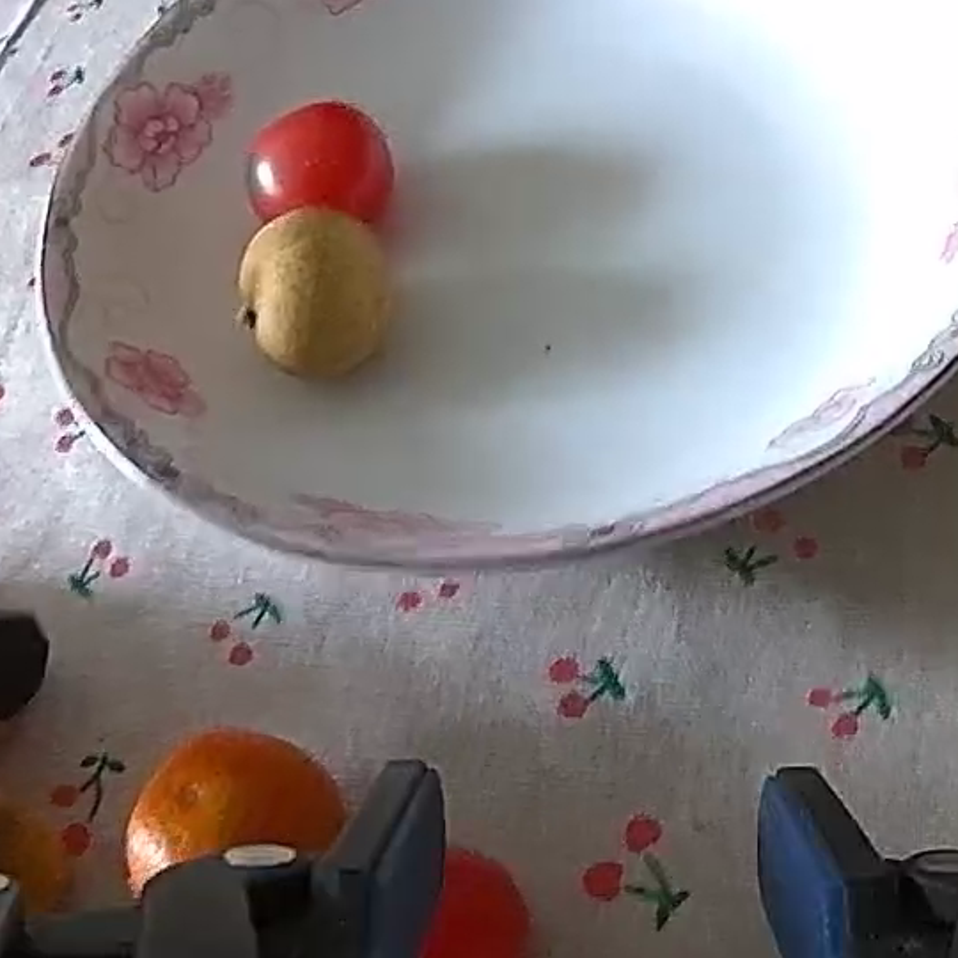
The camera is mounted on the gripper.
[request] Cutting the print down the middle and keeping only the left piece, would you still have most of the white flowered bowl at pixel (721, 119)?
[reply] no
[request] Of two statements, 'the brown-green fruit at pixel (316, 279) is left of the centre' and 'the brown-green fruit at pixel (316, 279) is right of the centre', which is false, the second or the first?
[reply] the second
